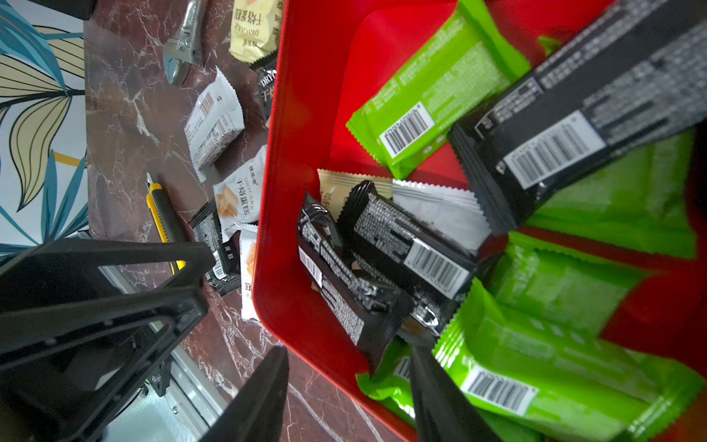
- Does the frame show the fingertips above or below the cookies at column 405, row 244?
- below
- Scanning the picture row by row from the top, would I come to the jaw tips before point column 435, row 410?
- yes
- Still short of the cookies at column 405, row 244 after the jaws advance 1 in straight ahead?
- yes
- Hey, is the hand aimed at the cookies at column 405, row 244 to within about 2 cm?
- no
